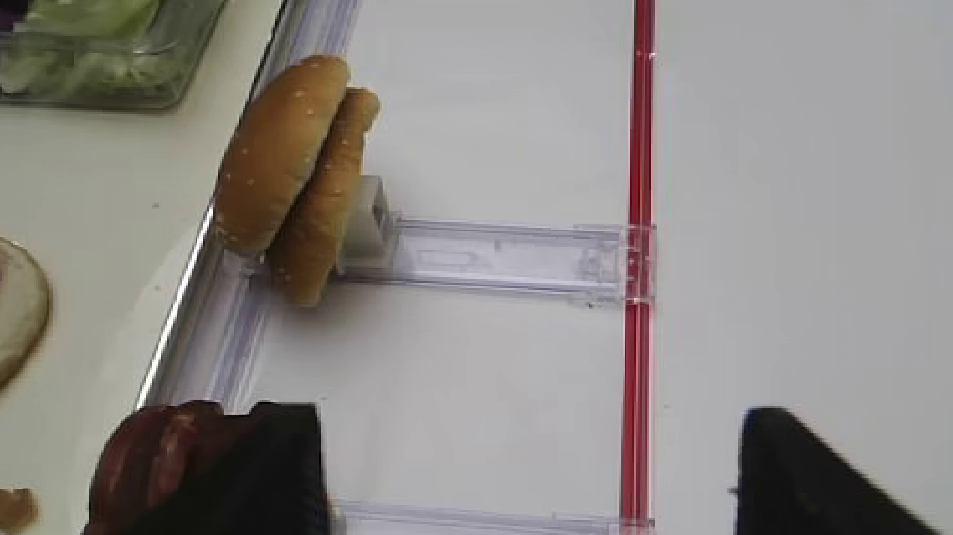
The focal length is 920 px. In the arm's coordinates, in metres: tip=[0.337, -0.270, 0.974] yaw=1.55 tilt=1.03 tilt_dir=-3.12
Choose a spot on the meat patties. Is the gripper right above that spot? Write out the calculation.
Meat patties: pixel (156, 458)
Going straight down, the gripper lands: below the image
Gap right in the image ≈ -0.127 m
Gap up in the image ≈ 0.072 m
Image right, in the arm's axes = (cos(yaw), sin(yaw)) = (cos(1.55), sin(1.55)) = (0.021, 1.000)
Image up, in the arm's axes = (-sin(yaw), cos(yaw)) = (-1.000, 0.021)
Move = gap right * image right + gap up * image up = -0.127 * (0.021, 1.000) + 0.072 * (-1.000, 0.021) = (-0.075, -0.125) m
Goal = tip + move = (0.337, -0.270) + (-0.075, -0.125) = (0.262, -0.395) m
Length of the move = sqrt((-0.075)^2 + (-0.125)^2) = 0.146 m
Lined up (within 0.02 m)? 0.146 >= 0.02, so no
